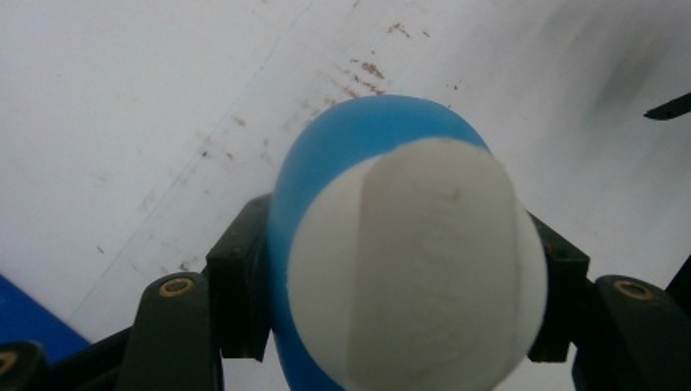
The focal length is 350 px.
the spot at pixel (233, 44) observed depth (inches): 9.2
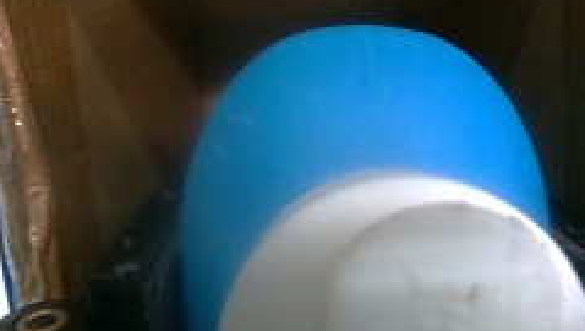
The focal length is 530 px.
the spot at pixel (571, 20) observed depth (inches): 3.7
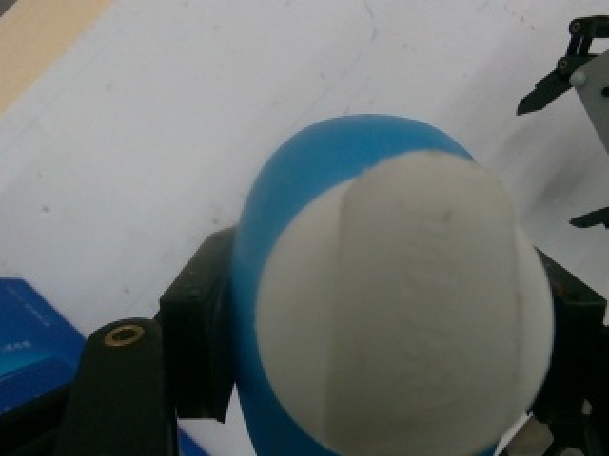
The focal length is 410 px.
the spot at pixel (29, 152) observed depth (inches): 14.4
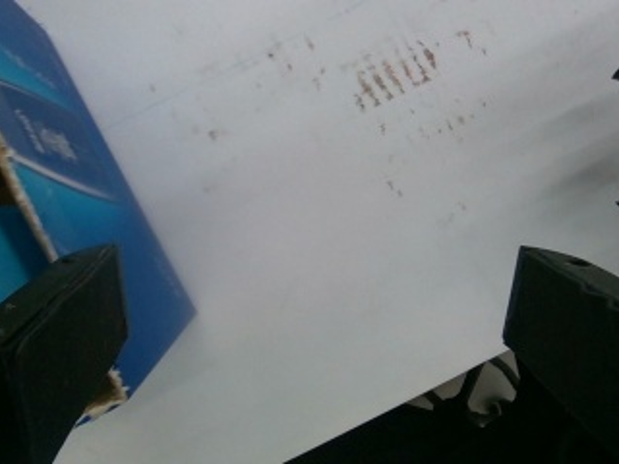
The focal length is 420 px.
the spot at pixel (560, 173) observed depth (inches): 13.8
